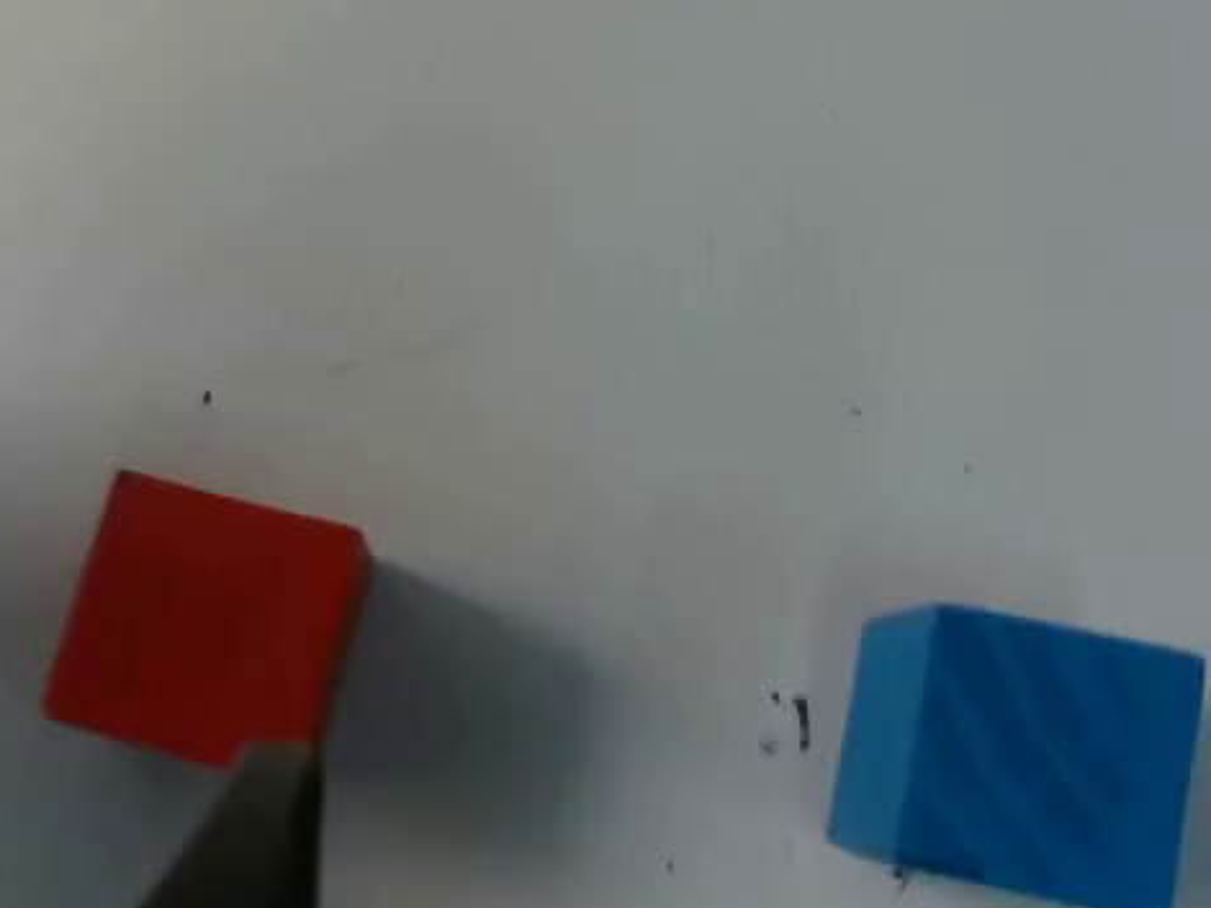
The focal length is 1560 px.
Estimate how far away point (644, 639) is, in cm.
34.0
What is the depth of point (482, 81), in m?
0.373
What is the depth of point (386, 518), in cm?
34.9
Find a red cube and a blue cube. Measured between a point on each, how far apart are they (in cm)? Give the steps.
Red cube: at (209, 621), depth ~ 29.4 cm
Blue cube: at (1022, 757), depth ~ 28.3 cm
Gap in the image plane ~ 14.9 cm
Depth gap = 29.4 - 28.3 = 1.1 cm
Distance = sqrt(gap in the image plane**2 + depth gap**2) = sqrt(14.9**2 + 1.1**2) = 14.9 cm
